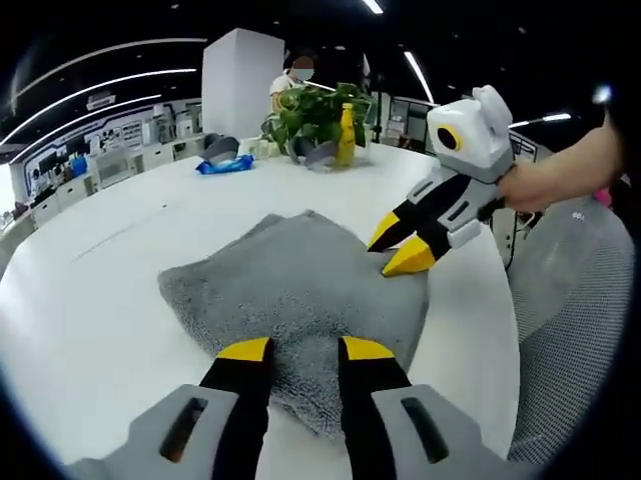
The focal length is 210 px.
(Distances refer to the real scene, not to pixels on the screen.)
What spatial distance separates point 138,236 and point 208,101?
3.708 meters

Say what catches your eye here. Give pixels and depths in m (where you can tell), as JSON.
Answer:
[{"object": "plant", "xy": [315, 115], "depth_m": 0.567}, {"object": "yellow bottle", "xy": [346, 139], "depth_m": 0.585}, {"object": "round white table", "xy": [110, 300]}, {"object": "grey towel", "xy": [300, 290], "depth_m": 0.164}]

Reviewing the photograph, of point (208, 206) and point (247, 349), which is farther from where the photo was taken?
point (208, 206)

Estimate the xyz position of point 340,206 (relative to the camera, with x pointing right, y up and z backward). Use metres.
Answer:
(0.048, 0.064, -0.367)

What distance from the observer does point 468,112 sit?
0.112 m

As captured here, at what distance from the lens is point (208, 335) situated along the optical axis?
0.120 metres

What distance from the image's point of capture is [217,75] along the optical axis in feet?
7.722

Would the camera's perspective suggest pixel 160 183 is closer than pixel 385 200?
No

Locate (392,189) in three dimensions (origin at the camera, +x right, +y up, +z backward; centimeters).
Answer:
(19.2, 12.9, -47.6)

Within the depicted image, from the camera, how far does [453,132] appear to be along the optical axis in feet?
0.426

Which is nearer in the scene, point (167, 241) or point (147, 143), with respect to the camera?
point (167, 241)

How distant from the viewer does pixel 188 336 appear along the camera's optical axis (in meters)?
0.138

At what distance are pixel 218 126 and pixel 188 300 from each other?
11.463ft

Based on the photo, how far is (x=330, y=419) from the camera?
0.259 feet

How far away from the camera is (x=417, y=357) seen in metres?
0.132

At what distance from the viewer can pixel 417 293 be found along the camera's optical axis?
0.170 m

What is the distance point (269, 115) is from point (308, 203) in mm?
545

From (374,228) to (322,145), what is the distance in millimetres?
332
